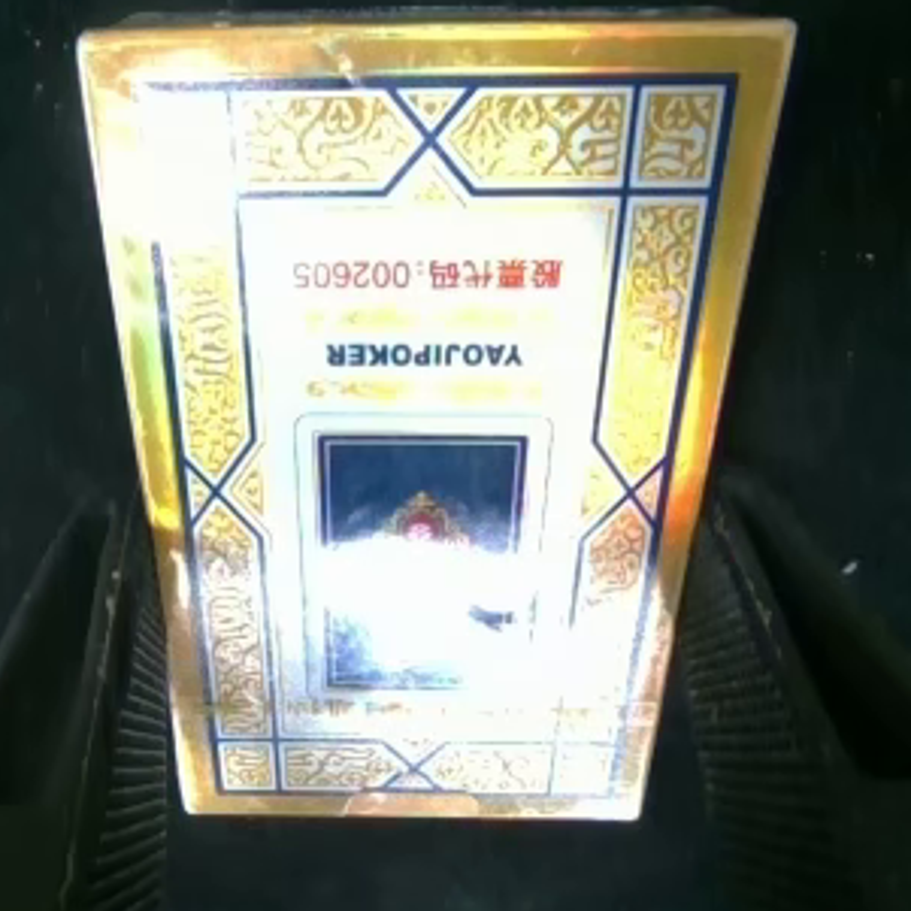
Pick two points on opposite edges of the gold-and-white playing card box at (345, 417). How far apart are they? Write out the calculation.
Real size ~ 6.1 cm
Endpoints: (131, 417), (718, 417)
Size in the image = 718 - 131 = 587 px
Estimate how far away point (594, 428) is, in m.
0.100
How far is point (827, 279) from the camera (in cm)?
10.3
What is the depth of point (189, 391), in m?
0.101
